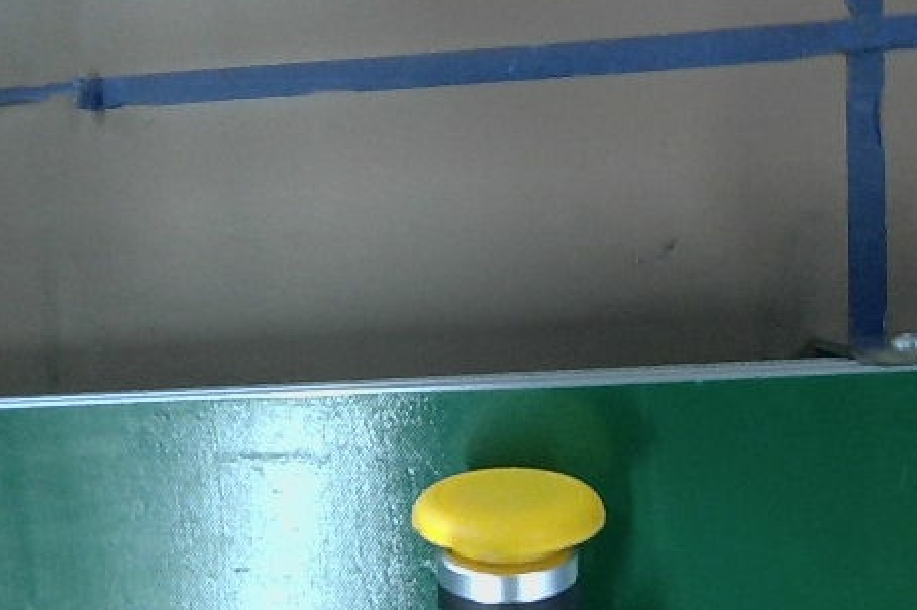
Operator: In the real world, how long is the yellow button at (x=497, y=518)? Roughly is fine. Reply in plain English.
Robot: My estimate is 42 mm.
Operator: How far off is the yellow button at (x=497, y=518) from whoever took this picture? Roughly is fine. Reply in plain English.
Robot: That's 199 mm.
